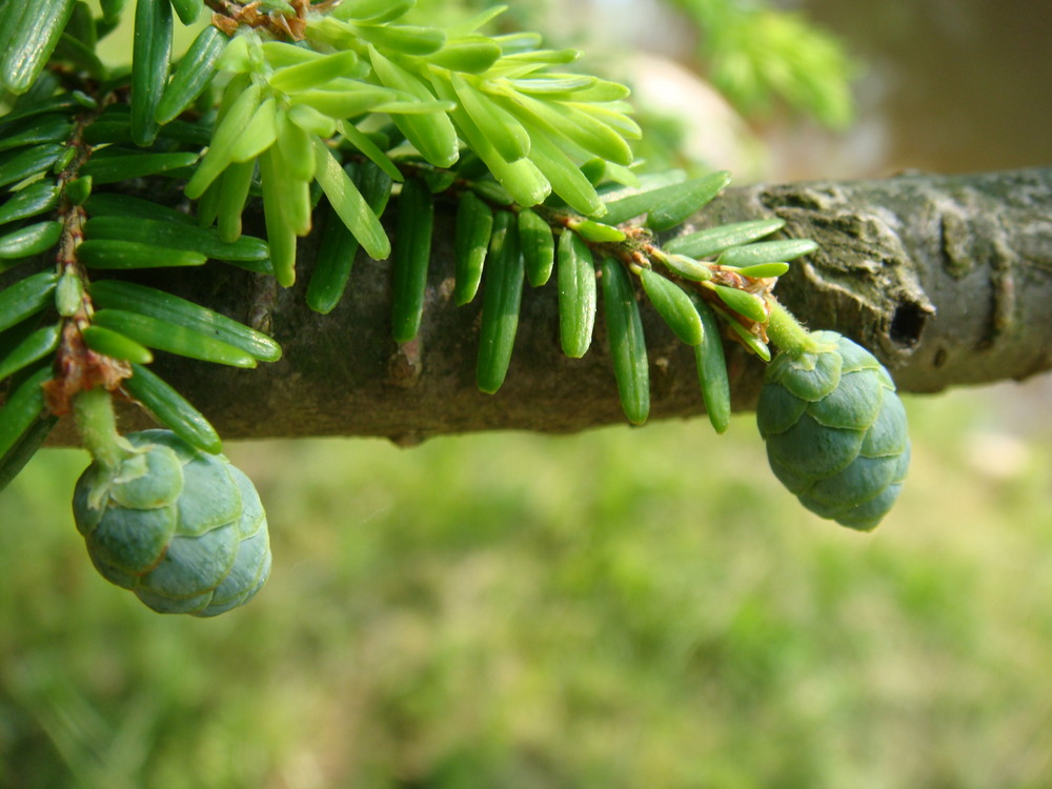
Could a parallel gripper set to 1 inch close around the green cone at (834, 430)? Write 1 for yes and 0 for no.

1

